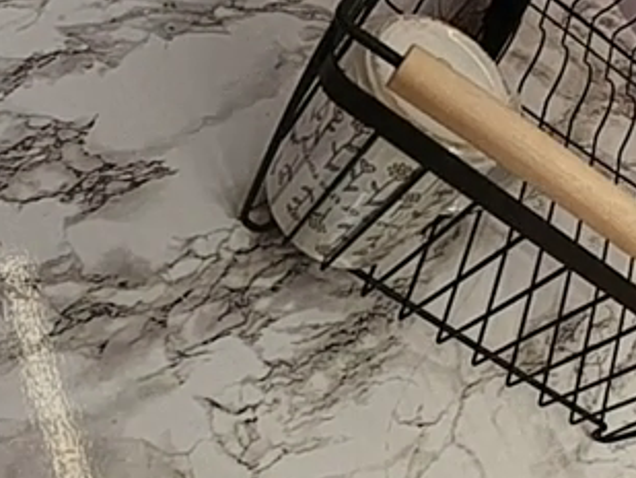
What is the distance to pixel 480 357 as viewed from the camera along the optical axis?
42.4cm

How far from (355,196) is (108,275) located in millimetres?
138

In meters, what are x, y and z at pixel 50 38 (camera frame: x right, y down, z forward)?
(-0.168, -0.123, 0.401)

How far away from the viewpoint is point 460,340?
425 mm

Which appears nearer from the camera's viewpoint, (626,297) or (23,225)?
(626,297)

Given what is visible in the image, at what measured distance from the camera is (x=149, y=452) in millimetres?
326

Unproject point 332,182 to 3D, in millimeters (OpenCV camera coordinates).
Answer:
(7, -26, 322)

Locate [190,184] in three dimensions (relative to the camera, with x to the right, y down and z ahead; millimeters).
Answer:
(-74, -31, 398)

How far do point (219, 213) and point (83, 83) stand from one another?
0.116 m

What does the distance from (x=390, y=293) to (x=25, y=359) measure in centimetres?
20.1

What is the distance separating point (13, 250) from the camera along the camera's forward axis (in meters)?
0.339

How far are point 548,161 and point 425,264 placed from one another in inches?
8.41

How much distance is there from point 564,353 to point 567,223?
0.109 m

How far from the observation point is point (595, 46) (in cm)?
64.4

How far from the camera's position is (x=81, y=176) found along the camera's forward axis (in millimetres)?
373

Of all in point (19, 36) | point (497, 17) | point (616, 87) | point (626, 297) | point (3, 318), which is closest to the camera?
point (626, 297)

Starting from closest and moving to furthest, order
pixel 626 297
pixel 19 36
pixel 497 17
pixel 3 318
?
pixel 626 297 → pixel 3 318 → pixel 19 36 → pixel 497 17

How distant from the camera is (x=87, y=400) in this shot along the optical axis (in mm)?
324

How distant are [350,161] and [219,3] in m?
0.223

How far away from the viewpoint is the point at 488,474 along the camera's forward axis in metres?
0.392

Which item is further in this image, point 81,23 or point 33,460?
point 81,23

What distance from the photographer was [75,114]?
387 mm

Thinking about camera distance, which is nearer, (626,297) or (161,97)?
(626,297)
